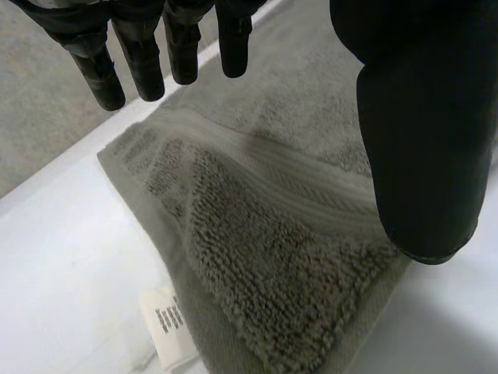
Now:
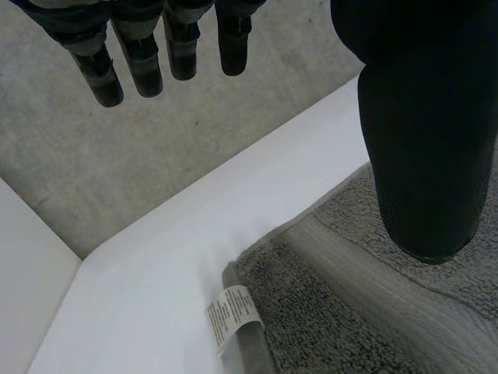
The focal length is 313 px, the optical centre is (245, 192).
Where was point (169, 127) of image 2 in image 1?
[57, 64]
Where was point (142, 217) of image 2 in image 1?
[40, 169]
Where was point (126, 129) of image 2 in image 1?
[2, 65]
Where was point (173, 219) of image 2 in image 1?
[73, 161]
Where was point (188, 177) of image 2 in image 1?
[89, 121]
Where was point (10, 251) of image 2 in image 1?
out of view
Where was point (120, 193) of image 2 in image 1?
[8, 143]
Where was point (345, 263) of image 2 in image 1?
[225, 146]
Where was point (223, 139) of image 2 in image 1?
[125, 77]
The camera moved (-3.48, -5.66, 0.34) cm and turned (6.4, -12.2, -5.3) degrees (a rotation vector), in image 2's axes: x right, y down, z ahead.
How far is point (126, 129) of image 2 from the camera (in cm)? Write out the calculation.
In image 1: (2, 65)
Lens distortion: small
Corrected for the turn = (2, 65) rotated by (-6.4, 12.2, 5.3) degrees = (110, 101)
Disparity in y = 101 - 129 = -28 px
Pixels from centre = 101 - 192 = -91 px
Depth = (focal length × move down - pixels from centre × move ahead) / disparity = (313 × (-5.66) - (-91) × 0.34) / (-28) = (-1771.58 - (-30.94)) / (-28) = -1740.64 / (-28) = 62.2 cm
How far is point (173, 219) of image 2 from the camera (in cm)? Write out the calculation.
In image 1: (73, 161)
Lens distortion: small
Corrected for the turn = (73, 161) rotated by (-6.4, 12.2, 5.3) degrees = (154, 186)
Disparity in y = 186 - 219 = -33 px
Pixels from centre = 186 - 192 = -6 px
Depth = (focal length × move down - pixels from centre × move ahead) / disparity = (313 × (-5.66) - (-6) × 0.34) / (-33) = (-1771.58 - (-2.04)) / (-33) = -1769.54 / (-33) = 53.6 cm
